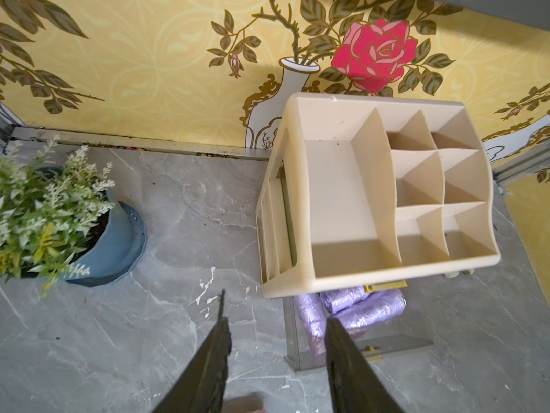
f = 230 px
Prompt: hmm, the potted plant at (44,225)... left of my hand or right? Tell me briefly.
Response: The lateral correction needed for the potted plant at (44,225) is to the left.

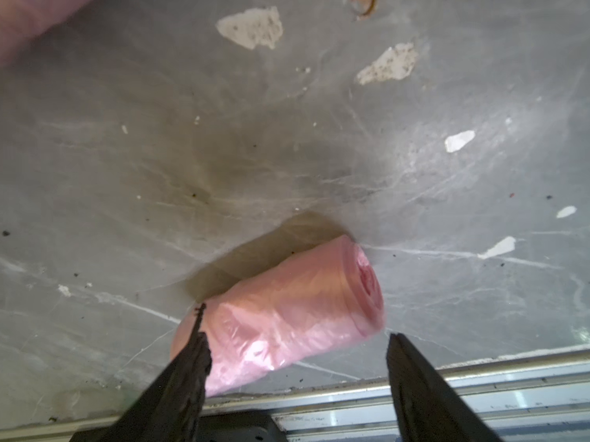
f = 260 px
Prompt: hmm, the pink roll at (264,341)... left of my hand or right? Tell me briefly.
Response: The lateral correction needed for the pink roll at (264,341) is to the left.

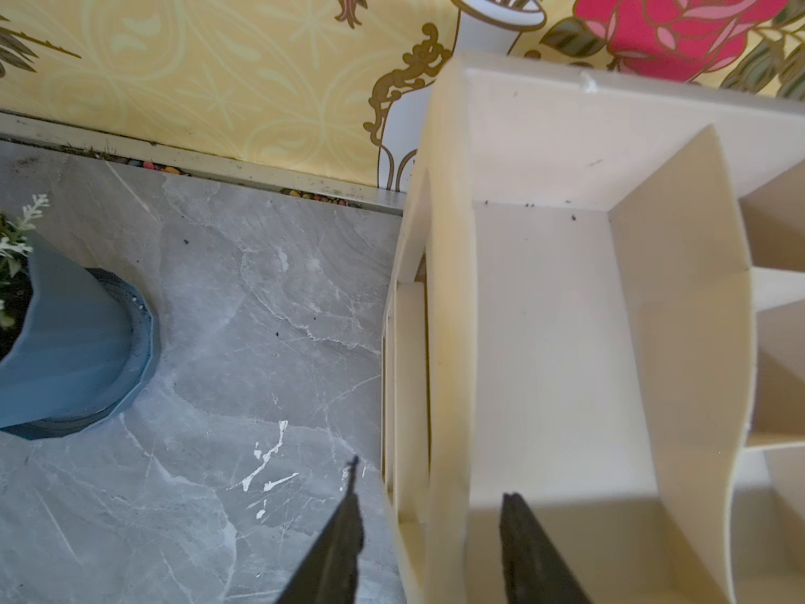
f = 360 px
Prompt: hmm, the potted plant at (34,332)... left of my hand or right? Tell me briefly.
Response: The lateral correction needed for the potted plant at (34,332) is to the left.

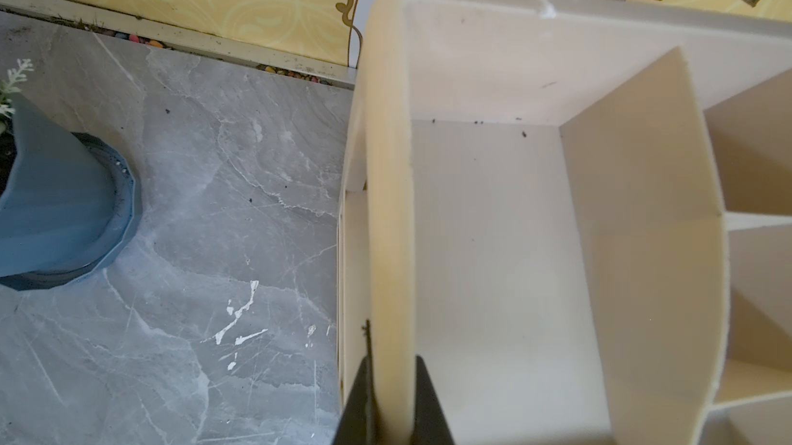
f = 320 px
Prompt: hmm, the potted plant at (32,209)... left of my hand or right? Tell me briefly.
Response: The lateral correction needed for the potted plant at (32,209) is to the left.

